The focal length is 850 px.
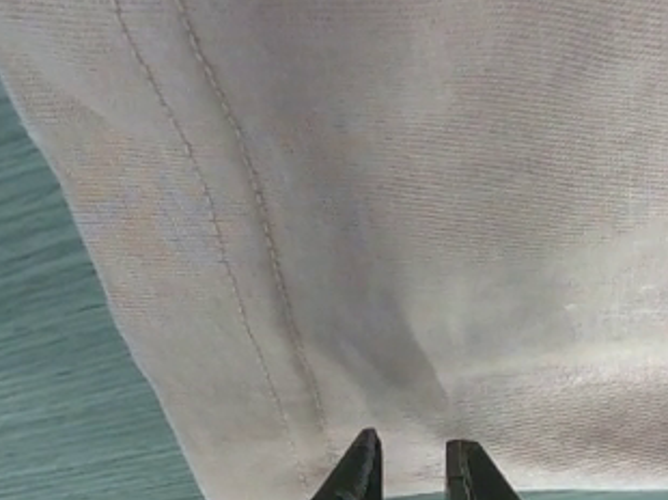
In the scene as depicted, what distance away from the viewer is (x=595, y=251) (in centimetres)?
12.1

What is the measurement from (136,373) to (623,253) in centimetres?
9.1

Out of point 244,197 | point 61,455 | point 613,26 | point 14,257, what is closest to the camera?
point 613,26

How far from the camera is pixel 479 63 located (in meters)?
0.103

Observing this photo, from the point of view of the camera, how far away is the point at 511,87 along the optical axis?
0.344 ft

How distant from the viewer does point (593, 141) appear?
108 mm

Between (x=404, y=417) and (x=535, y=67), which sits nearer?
(x=535, y=67)

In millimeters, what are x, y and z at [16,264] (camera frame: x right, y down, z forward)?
(-51, 3, 145)

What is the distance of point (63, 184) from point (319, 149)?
3.9cm

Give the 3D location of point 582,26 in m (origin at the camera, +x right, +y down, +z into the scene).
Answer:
(0.029, -0.026, 0.097)

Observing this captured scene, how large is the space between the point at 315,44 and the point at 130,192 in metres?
0.038

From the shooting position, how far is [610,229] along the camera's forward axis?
0.385ft

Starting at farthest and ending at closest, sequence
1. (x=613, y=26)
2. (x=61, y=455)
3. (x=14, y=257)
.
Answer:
1. (x=61, y=455)
2. (x=14, y=257)
3. (x=613, y=26)

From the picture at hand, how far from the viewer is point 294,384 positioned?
151mm

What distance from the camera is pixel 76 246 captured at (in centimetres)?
14.1

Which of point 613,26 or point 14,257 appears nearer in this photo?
point 613,26

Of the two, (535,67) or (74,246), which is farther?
(74,246)

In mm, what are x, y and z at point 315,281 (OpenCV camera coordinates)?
(-3, 5, 133)

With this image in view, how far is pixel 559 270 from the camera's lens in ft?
0.405

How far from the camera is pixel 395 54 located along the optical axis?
0.103 meters

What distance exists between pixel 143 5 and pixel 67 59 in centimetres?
1.4
